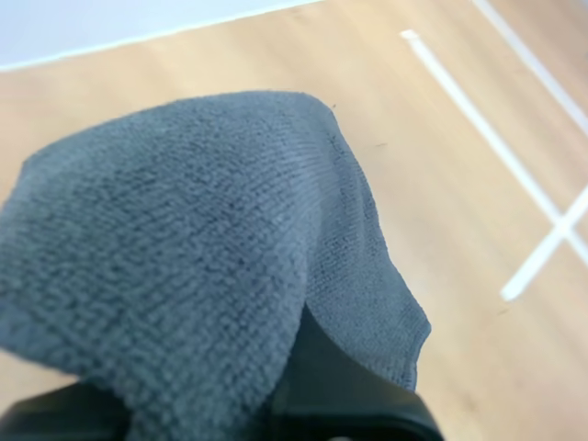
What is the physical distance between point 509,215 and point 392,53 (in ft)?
0.60

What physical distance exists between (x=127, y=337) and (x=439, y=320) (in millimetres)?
232

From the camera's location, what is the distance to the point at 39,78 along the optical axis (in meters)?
0.21

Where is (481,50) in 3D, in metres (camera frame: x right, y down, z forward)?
(0.205, -0.188, 0.399)

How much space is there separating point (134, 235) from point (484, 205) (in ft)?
1.00

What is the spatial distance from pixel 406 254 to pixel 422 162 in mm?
88

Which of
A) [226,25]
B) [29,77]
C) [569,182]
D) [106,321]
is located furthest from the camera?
[569,182]

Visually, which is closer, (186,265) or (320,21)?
(186,265)

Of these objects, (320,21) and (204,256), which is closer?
(204,256)

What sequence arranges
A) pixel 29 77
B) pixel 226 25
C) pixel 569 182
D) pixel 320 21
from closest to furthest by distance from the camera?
pixel 29 77 → pixel 226 25 → pixel 320 21 → pixel 569 182

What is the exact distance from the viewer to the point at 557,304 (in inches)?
11.66

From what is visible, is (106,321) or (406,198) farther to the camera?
(406,198)

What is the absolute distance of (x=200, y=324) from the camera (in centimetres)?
6.9

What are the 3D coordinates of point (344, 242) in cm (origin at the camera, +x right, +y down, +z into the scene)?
(1.8, 1.0, 14.8)

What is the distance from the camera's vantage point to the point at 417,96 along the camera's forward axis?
0.33 metres

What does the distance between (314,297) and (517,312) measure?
0.743ft

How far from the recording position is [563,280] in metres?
0.31

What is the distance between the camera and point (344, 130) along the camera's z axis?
0.28 metres

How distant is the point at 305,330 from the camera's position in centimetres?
8.6

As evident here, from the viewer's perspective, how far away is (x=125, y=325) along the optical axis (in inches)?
2.48

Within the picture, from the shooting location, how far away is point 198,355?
0.07 m

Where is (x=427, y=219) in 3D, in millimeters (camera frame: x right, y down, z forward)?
(100, 1, 278)

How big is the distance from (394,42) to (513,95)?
15.3cm
